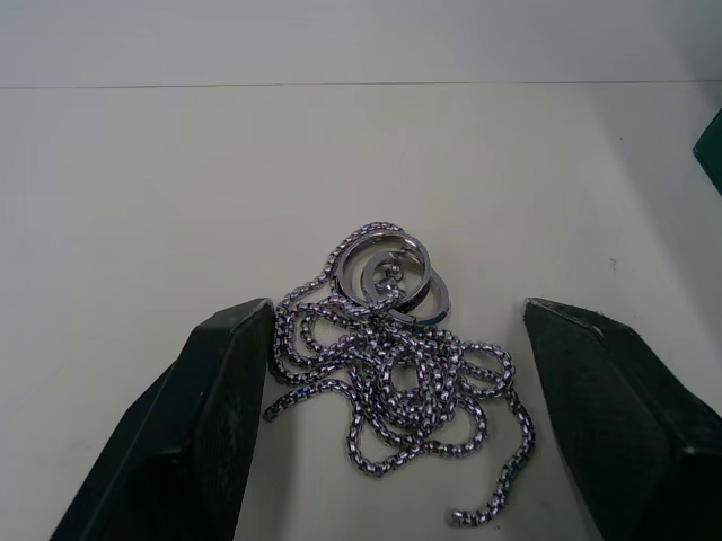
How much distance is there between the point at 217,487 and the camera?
2.38 inches

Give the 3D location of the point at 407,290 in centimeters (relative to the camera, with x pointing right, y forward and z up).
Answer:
(1.1, 10.7, -0.5)

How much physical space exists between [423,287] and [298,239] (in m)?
0.037

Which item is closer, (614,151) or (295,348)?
(295,348)

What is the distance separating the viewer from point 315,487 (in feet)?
0.281

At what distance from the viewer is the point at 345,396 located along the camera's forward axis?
0.313ft

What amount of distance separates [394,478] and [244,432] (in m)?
0.033

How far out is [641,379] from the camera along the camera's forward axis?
0.062 m

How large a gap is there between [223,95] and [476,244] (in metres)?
0.105

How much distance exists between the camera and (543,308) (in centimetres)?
8.5

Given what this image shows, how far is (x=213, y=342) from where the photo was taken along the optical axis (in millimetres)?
69

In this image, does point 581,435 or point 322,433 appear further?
point 322,433

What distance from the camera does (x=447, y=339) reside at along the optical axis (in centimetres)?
9.8

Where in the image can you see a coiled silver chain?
(395,361)

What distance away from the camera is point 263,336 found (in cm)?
9.5

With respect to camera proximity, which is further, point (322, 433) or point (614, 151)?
point (614, 151)

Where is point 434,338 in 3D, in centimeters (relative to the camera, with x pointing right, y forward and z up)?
(1.6, 9.9, -1.5)

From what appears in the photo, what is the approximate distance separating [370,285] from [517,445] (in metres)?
0.045
